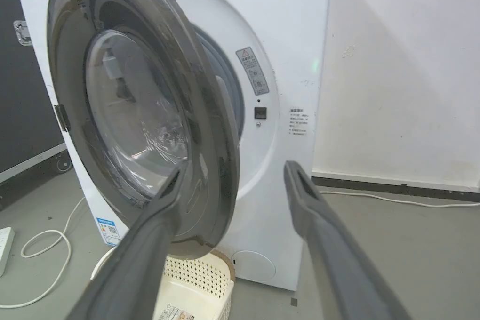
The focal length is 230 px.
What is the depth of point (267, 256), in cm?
54.9
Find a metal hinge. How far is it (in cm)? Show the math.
Position in the image: (60, 109)
Edges: (58, 104), (67, 131)
Size in pixels = sqrt((67 - 58)^2 + (131 - 104)^2) = 28 px
Physical size: about 6.2 cm
Depth = focal length * physical size / size in pixels = 230 * 6.2 / 28 = 50.9 cm
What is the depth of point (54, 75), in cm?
47.1
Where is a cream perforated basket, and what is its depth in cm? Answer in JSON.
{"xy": [198, 280], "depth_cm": 61.1}
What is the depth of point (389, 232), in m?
0.77
